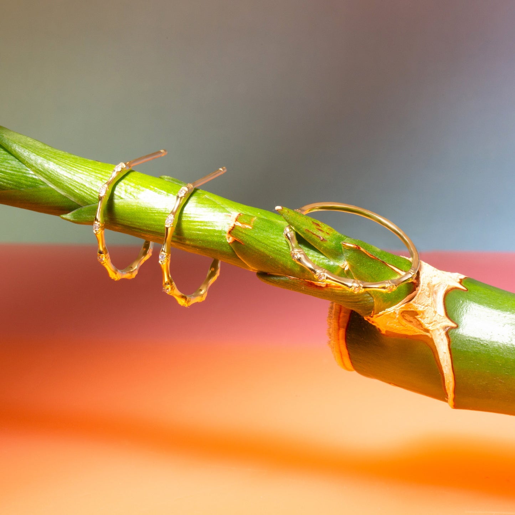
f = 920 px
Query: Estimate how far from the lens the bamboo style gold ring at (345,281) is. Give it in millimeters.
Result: Roughly 128 mm from the viewpoint.
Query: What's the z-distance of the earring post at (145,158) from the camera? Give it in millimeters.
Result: About 139 mm from the camera.
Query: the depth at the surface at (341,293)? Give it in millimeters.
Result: 130 mm.
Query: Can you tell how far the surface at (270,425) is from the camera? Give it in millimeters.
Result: 165 mm.
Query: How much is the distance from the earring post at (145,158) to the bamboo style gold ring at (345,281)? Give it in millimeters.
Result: Roughly 36 mm in a straight line.
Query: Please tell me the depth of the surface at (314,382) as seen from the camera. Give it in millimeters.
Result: Roughly 183 mm.
